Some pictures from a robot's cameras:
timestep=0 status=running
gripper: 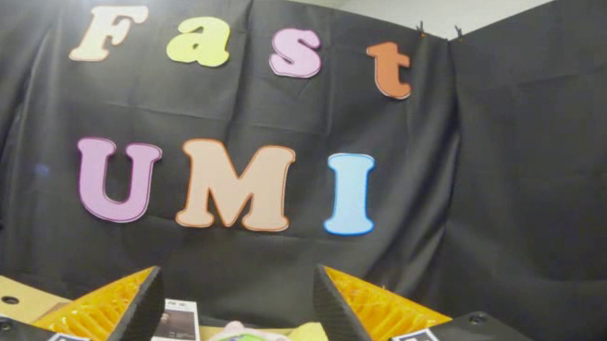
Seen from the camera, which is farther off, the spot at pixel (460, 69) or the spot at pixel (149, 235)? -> Depth comparison of the spot at pixel (460, 69) and the spot at pixel (149, 235): the farther is the spot at pixel (460, 69).
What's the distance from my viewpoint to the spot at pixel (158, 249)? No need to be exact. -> From the lens, the spot at pixel (158, 249) is about 87 cm away.
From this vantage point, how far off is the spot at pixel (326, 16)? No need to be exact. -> Looking through the camera, the spot at pixel (326, 16) is about 122 cm away.
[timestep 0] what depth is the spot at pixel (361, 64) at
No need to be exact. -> The depth of the spot at pixel (361, 64) is 120 cm.
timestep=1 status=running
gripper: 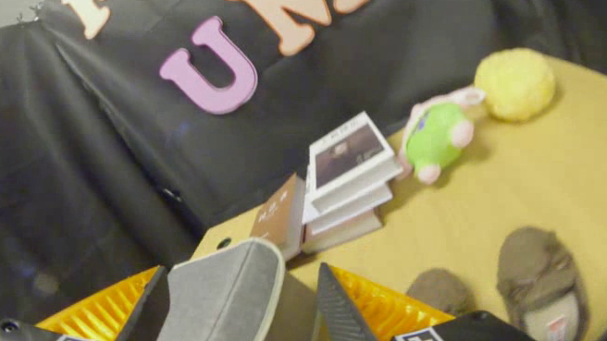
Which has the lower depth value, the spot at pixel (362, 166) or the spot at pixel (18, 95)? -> Of the spot at pixel (362, 166) and the spot at pixel (18, 95), the camera is closer to the spot at pixel (362, 166).
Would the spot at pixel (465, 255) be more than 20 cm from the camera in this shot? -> yes
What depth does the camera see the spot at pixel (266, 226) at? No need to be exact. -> The distance from the camera to the spot at pixel (266, 226) is 67 cm.
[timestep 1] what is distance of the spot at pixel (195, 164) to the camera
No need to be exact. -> Measured from the camera, the spot at pixel (195, 164) is 108 cm away.
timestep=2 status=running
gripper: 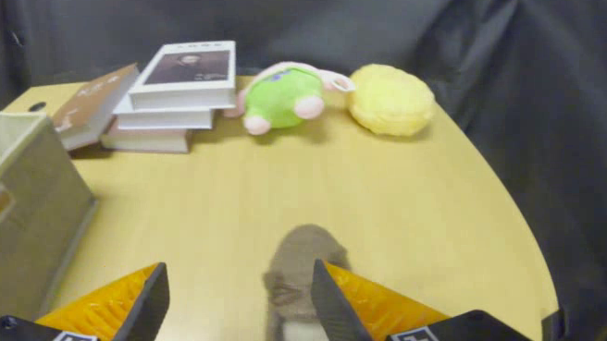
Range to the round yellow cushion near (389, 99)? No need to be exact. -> The photo places the round yellow cushion near (389, 99) at a depth of 51 cm.
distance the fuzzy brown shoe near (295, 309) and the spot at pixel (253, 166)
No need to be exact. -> Between the fuzzy brown shoe near (295, 309) and the spot at pixel (253, 166), the distance is 28 cm.
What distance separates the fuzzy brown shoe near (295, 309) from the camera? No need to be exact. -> The camera sees the fuzzy brown shoe near (295, 309) at a depth of 24 cm.
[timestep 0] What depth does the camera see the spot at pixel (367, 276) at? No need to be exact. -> The estimated depth of the spot at pixel (367, 276) from the camera is 101 cm.
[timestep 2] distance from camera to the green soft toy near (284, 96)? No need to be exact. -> In camera coordinates, the green soft toy near (284, 96) has a depth of 48 cm.
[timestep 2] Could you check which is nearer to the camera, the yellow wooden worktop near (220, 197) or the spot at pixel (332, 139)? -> Between the yellow wooden worktop near (220, 197) and the spot at pixel (332, 139), the lens is nearest to the yellow wooden worktop near (220, 197).
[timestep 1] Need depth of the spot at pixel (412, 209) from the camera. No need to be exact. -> The distance from the camera to the spot at pixel (412, 209) is 52 cm.
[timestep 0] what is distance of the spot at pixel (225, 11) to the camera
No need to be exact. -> The scene depth at the spot at pixel (225, 11) is 110 cm.
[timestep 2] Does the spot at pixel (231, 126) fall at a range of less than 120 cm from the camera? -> yes
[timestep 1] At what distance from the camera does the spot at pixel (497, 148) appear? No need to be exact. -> The spot at pixel (497, 148) lies at roughly 48 cm from the camera.
